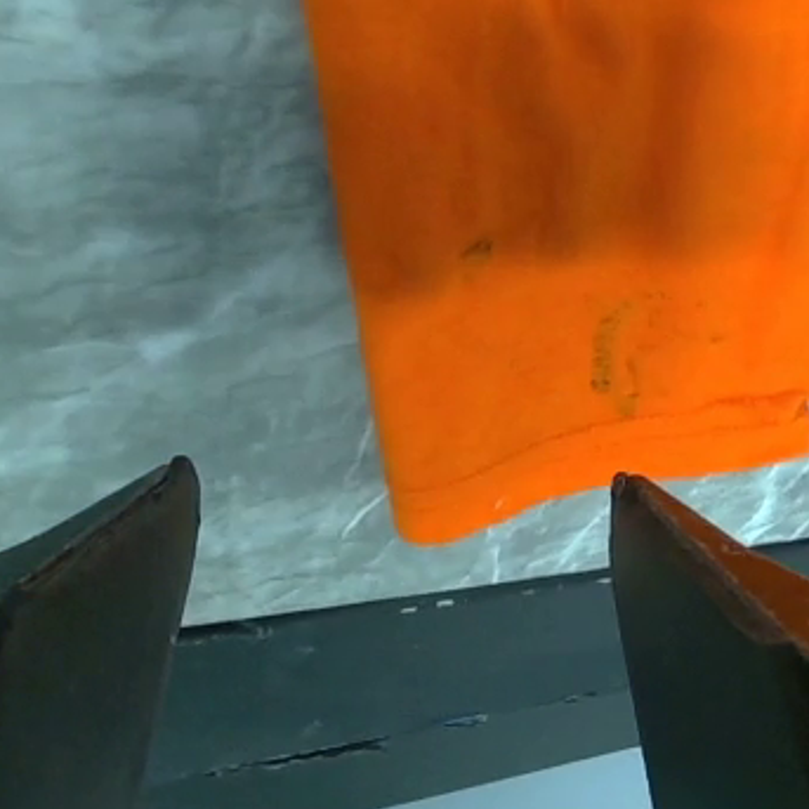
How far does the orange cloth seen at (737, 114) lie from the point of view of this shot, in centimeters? 17.5 cm
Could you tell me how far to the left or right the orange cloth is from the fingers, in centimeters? right: 6.2 cm
